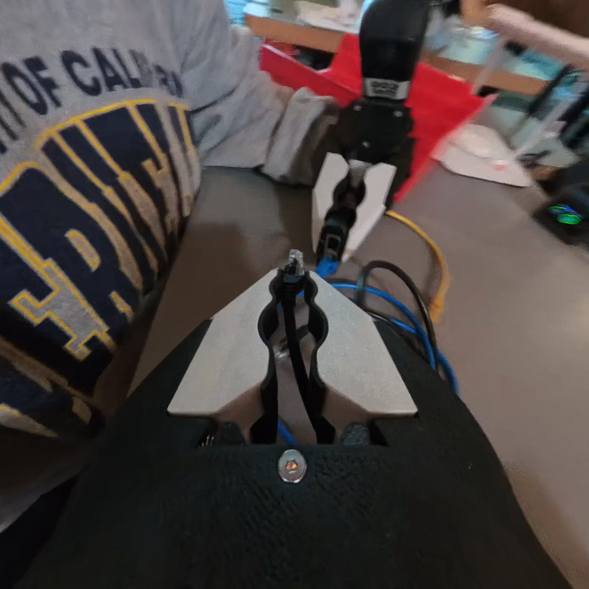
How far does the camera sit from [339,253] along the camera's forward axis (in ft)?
0.779

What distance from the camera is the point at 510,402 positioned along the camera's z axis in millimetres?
227

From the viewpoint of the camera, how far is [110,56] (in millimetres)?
159

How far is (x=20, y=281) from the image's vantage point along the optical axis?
131mm

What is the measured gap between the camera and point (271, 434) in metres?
0.184

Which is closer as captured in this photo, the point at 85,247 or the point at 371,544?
the point at 371,544

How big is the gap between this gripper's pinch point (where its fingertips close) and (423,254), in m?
0.235

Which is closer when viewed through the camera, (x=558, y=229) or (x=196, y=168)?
(x=196, y=168)

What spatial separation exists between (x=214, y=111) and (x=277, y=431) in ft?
1.158

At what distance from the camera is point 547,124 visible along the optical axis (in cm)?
41.3

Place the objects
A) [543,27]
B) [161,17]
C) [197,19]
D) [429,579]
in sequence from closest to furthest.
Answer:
[429,579] → [161,17] → [197,19] → [543,27]

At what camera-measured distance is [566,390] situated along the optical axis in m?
0.242

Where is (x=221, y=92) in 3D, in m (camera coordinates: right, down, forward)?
(-0.085, -0.235, 0.288)

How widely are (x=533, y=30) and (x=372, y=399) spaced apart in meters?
0.588

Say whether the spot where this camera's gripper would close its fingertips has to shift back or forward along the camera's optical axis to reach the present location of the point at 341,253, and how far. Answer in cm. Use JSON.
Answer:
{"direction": "forward", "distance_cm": 8.4}

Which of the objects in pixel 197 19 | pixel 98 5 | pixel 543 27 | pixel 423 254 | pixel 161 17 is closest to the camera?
pixel 98 5

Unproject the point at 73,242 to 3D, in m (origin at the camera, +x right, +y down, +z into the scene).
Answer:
(-0.133, -0.031, 0.148)

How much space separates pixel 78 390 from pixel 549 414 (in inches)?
15.78

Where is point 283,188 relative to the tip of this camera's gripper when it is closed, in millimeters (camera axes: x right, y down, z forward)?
(-16, -135, 192)

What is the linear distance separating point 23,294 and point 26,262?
1.8 centimetres

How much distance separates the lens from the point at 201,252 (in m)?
0.266

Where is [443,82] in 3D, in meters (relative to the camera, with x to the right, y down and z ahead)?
(0.244, -0.347, 0.405)

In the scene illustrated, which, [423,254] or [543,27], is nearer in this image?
[423,254]

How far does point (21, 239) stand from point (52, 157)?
4.9 centimetres

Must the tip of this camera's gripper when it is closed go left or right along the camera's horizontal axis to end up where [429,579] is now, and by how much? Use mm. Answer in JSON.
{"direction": "right", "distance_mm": 20}

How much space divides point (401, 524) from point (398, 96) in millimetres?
300

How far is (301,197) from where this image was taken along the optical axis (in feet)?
1.121
